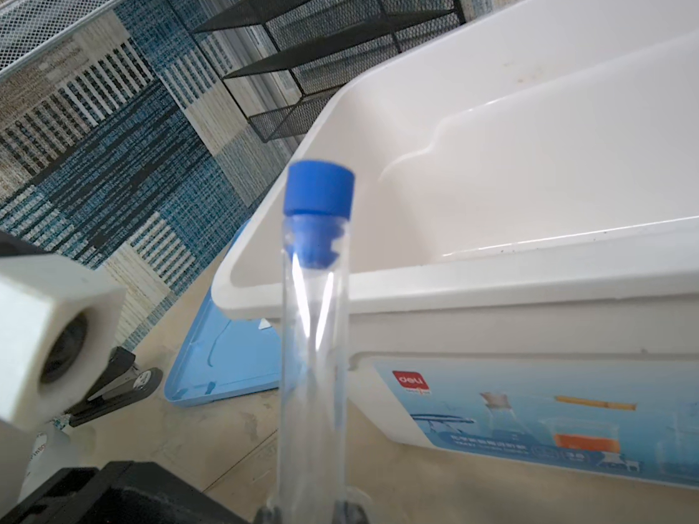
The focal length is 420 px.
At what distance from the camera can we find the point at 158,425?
1.451 ft

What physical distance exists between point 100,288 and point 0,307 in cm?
2.2

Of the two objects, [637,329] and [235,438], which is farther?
[235,438]

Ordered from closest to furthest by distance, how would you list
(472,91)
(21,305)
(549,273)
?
1. (21,305)
2. (549,273)
3. (472,91)

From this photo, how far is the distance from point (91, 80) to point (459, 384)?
669 mm

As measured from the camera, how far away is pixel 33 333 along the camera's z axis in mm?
77

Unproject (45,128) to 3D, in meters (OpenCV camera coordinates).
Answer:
(-0.430, -0.176, 0.570)

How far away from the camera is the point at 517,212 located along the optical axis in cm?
36.3

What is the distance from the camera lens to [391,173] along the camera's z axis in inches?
14.43

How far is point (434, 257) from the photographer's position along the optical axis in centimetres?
40.7

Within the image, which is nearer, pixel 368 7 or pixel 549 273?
pixel 549 273

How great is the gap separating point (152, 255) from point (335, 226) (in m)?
0.681

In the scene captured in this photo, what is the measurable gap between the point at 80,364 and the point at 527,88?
0.311 m

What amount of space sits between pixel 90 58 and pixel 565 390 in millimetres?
717

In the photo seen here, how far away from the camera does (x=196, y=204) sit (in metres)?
0.735

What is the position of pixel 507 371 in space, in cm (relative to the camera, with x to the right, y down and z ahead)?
(6.5, 4.4, 18.1)

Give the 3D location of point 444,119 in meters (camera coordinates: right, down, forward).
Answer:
(0.071, -0.100, 0.341)

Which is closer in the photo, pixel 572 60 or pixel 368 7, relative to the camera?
pixel 572 60

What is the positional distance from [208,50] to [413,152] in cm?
54.2

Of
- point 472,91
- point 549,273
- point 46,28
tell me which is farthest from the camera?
point 46,28

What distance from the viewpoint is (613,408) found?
176mm

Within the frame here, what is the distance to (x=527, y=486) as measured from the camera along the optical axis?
0.246 m

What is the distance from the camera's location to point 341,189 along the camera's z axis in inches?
3.55
